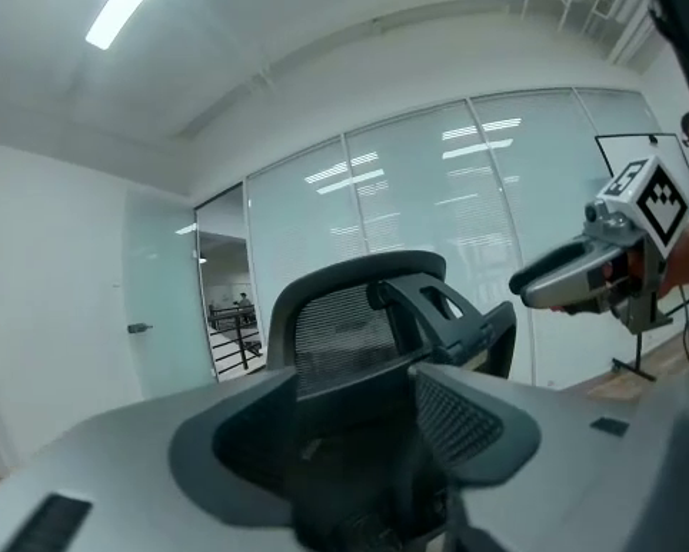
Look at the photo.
- depth to the spot at pixel (x=370, y=79): 4.7 ft.
- depth to the spot at pixel (x=356, y=125): 5.0 ft.
- depth to the spot at pixel (x=518, y=373): 3.9 ft.
- depth to the spot at pixel (x=238, y=176): 6.3 ft.
- depth to the spot at pixel (x=375, y=72): 4.7 ft.
- depth to the spot at pixel (x=531, y=213): 3.7 ft.
- measured depth of the spot at pixel (x=343, y=208): 5.2 ft.
